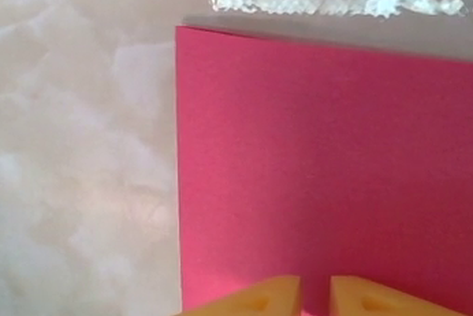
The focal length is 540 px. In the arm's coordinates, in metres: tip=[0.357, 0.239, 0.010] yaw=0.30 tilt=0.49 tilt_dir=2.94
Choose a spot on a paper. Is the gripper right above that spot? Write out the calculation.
Paper: pixel (465, 201)
Spot straight below the gripper: (318, 300)
Error right in the picture ≈ 0.025 m
Error up in the picture ≈ 0.022 m
Picture right, in the arm's axes = (cos(yaw), sin(yaw)) = (cos(0.30), sin(0.30)) = (0.955, 0.296)
Picture up, in the arm's axes = (-sin(yaw), cos(yaw)) = (-0.296, 0.955)
Move = error right * picture right + error up * picture up = 0.025 * (0.955, 0.296) + 0.022 * (-0.296, 0.955) = (0.017, 0.028) m
Target = tip + move = (0.357, 0.239) + (0.017, 0.028) = (0.374, 0.267) m
Distance to move = sqrt(0.017^2 + 0.028^2) = 0.033 m
Lined up (within 0.02 m)? 0.033 >= 0.02, so no
